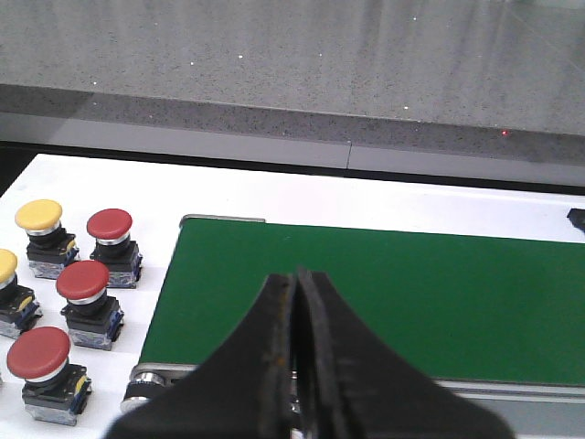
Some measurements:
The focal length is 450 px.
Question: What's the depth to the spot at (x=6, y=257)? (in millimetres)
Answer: 358 mm

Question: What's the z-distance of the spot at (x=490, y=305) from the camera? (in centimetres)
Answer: 36 cm

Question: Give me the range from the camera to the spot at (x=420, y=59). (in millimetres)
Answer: 716 mm

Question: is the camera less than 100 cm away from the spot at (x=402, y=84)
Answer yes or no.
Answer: yes

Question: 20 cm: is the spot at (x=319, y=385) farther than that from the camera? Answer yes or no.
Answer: no

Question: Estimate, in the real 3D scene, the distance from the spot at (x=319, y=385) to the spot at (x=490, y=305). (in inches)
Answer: 13 in

